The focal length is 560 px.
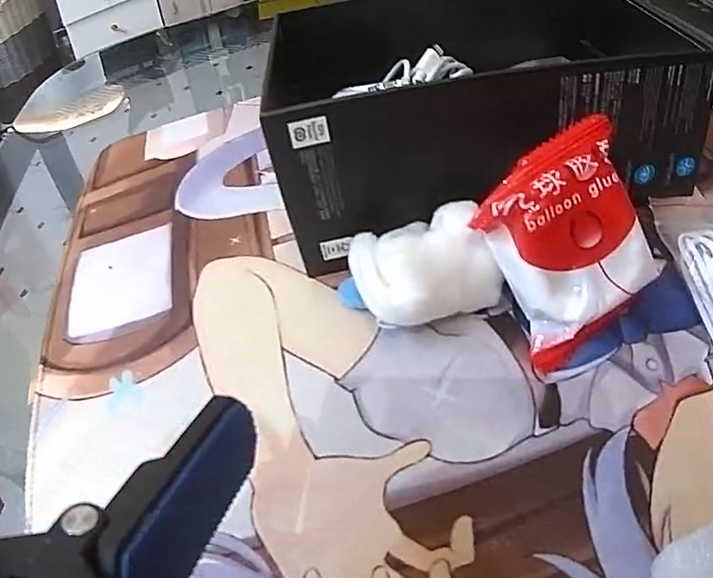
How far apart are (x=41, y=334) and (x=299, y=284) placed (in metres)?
0.133

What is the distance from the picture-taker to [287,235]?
24.7 centimetres

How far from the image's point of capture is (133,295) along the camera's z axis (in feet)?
0.779

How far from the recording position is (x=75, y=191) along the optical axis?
321 mm

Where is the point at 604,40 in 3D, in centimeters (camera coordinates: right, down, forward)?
(12.7, -13.3, 25.1)

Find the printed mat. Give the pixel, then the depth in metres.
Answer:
(159, 362), 0.208 metres

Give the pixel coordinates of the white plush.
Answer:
(421,263)

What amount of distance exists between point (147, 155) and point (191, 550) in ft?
0.957

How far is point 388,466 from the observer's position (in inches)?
6.40

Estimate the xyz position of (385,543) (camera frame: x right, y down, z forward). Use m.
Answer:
(0.005, 0.072, 0.146)

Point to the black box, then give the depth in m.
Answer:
(493, 119), 0.181 m

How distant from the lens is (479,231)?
0.168m

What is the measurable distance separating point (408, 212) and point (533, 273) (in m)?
0.059

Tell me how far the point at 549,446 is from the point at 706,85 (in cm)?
15.3

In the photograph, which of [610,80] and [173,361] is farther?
[173,361]

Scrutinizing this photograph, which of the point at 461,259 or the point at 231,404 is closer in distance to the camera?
the point at 231,404

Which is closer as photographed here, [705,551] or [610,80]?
[705,551]

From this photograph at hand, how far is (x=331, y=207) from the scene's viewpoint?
201mm

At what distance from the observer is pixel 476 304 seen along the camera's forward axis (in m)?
0.185

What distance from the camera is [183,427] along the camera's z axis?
186mm
